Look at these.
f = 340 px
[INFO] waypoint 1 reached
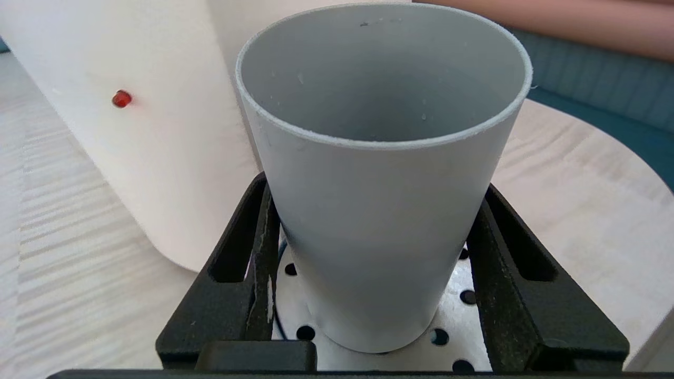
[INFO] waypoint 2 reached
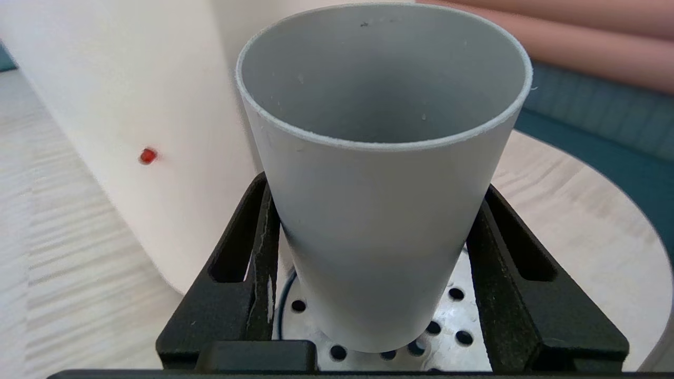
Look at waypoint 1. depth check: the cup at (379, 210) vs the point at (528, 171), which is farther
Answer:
The point at (528, 171).
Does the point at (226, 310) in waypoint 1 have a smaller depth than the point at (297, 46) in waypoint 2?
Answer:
Yes.
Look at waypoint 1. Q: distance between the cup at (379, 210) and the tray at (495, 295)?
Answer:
1.8 inches.
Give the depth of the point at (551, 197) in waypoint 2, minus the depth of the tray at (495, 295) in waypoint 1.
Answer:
8.6 inches.
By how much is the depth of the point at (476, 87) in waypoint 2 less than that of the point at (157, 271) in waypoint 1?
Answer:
6.0 inches.
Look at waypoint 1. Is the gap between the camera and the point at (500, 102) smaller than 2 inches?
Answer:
No.
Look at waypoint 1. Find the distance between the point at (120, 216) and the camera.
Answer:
12.5 inches.
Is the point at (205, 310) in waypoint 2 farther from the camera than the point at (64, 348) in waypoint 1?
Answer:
No.
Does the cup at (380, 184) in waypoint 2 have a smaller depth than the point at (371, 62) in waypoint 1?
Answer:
Yes.
